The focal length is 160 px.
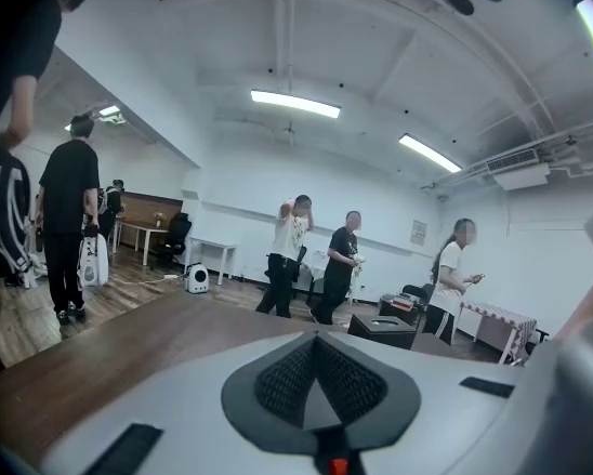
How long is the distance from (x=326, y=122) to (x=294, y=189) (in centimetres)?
157.5

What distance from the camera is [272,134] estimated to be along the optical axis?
3.43 m

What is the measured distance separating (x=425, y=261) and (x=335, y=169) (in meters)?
3.46

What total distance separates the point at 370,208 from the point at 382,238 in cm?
80.0

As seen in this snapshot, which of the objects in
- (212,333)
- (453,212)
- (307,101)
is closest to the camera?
(212,333)

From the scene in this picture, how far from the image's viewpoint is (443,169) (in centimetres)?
284.3

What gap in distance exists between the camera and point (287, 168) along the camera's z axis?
3.62 m

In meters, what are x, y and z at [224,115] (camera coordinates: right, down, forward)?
(-1.665, -2.765, 3.156)

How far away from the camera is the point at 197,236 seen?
357.2cm

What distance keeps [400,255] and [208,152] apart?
533.7 cm

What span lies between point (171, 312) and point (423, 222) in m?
5.05

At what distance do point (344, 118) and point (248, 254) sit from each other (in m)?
3.46

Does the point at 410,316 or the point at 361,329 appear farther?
the point at 410,316

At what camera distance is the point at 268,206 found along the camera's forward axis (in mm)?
3623

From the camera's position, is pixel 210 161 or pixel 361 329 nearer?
pixel 361 329

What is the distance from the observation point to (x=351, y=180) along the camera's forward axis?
363.7cm

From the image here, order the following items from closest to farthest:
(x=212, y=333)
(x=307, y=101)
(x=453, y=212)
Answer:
(x=212, y=333) < (x=307, y=101) < (x=453, y=212)

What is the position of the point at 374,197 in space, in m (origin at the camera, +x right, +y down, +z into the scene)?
(1.875, -0.996, 3.644)

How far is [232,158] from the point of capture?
3.60 metres

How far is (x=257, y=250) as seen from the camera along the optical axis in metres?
3.62

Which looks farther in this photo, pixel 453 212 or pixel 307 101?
pixel 453 212

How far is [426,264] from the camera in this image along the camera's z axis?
144.77 inches

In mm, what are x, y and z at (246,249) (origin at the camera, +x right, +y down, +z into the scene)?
(-1129, 259, 3616)
